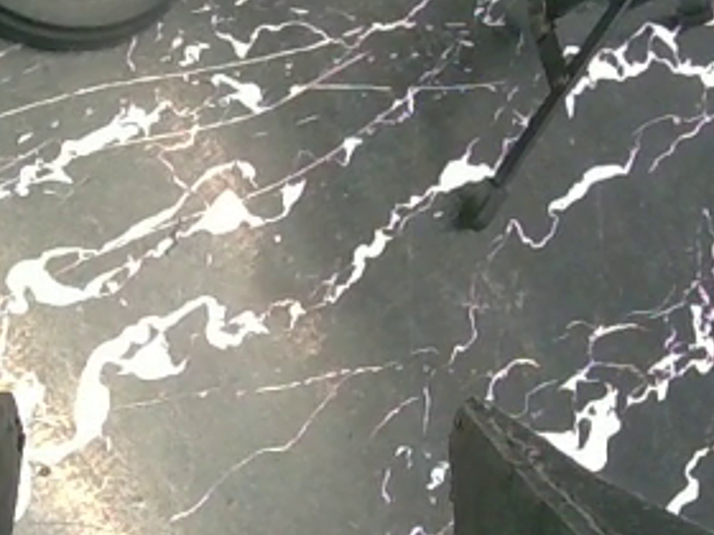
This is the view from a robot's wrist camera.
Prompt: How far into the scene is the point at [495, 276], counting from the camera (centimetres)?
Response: 43.0

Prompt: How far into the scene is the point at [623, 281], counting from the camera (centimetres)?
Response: 46.3

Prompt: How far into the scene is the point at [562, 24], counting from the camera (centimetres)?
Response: 46.2

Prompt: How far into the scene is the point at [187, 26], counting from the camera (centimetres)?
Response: 37.7

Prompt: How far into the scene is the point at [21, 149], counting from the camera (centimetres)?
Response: 34.0

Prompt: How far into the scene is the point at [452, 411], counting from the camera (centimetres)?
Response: 41.0

